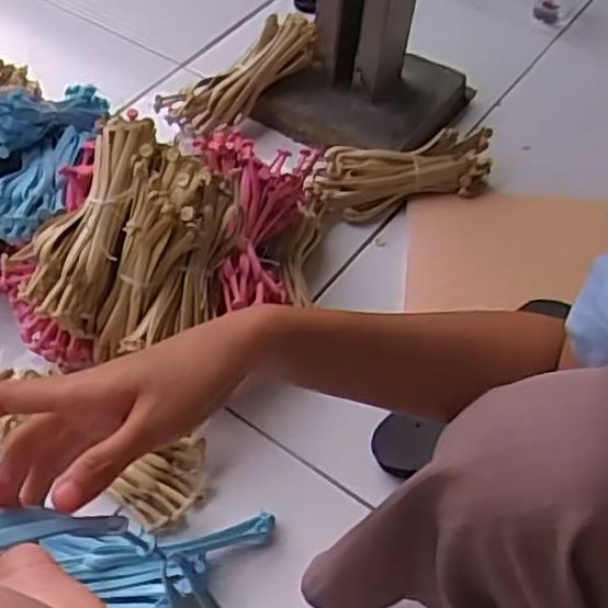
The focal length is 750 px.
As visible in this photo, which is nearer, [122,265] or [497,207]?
[122,265]

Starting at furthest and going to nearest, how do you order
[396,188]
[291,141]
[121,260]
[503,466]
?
[291,141], [396,188], [121,260], [503,466]

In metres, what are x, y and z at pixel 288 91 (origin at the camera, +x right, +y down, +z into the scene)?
(-0.021, -0.266, 0.957)

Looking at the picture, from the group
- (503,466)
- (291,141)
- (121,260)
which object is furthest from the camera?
(291,141)

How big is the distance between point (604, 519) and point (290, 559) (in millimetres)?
427

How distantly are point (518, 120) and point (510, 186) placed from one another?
4.68 inches

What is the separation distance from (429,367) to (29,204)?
0.464 m

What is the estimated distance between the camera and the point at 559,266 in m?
0.910

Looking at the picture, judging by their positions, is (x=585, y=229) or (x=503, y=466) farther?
(x=585, y=229)

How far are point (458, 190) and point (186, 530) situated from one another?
49.6 centimetres

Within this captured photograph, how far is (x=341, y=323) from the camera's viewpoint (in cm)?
37.7

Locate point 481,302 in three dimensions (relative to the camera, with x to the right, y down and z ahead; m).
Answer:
(0.209, -0.001, 0.904)

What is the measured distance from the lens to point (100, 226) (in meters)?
0.667

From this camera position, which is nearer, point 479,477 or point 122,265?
point 479,477

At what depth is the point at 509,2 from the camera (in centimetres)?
118.3

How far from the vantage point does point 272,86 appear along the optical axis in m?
0.952

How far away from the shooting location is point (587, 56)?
1.064m

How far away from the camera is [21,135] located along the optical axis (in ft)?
2.481

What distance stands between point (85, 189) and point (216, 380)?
447mm

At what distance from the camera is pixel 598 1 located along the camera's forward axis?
1.120 metres

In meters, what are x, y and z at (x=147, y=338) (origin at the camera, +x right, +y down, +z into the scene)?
(-0.141, 0.031, 0.667)

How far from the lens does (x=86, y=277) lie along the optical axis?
662 millimetres

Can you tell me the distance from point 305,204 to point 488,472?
584 millimetres
